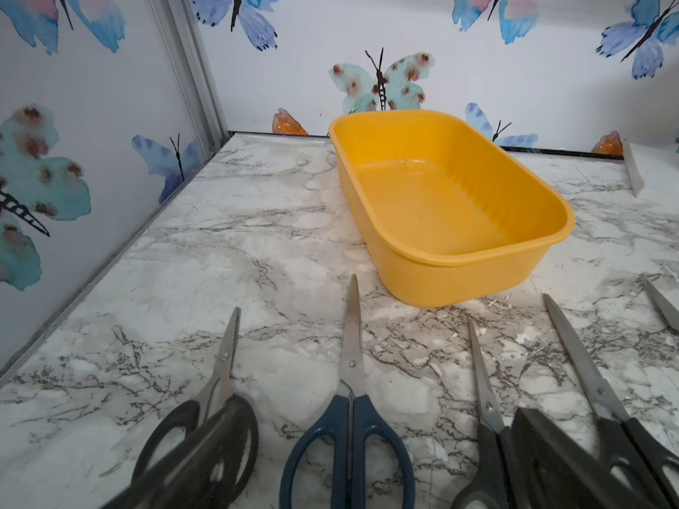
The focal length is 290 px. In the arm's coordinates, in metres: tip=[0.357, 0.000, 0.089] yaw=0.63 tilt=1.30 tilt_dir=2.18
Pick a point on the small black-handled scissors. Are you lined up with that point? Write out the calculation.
Small black-handled scissors: at (186, 418)
Going straight down, the gripper lands at: (369, 483)
Error right in the picture ≈ -0.106 m
Error up in the picture ≈ 0.028 m
Picture right, in the arm's axes = (cos(yaw), sin(yaw)) = (cos(0.63), sin(0.63)) = (0.808, 0.589)
Picture up, in the arm's axes = (-sin(yaw), cos(yaw)) = (-0.589, 0.808)
Move = error right × picture right + error up × picture up = -0.106 × (0.808, 0.589) + 0.028 × (-0.589, 0.808) = (-0.102, -0.040) m
Goal = tip + move = (0.357, 0.000) + (-0.102, -0.040) = (0.255, -0.040) m
Distance to move = √((-0.102)² + (-0.040)²) = 0.110 m
Lined up (within 0.02 m)? 0.110 ≥ 0.02, so no
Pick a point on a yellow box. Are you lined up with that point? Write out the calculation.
Yellow box: at (460, 221)
Going straight down, the gripper lands at: (369, 483)
Error right in the picture ≈ 0.096 m
Error up in the picture ≈ 0.222 m
Picture right, in the arm's axes = (cos(yaw), sin(yaw)) = (cos(0.63), sin(0.63)) = (0.808, 0.589)
Picture up, in the arm's axes = (-sin(yaw), cos(yaw)) = (-0.589, 0.808)
Move = error right × picture right + error up × picture up = 0.096 × (0.808, 0.589) + 0.222 × (-0.589, 0.808) = (-0.053, 0.236) m
Goal = tip + move = (0.357, 0.000) + (-0.053, 0.236) = (0.304, 0.236) m
Distance to move = √((-0.053)² + 0.236²) = 0.242 m
Lined up (within 0.02 m)? 0.242 ≥ 0.02, so no
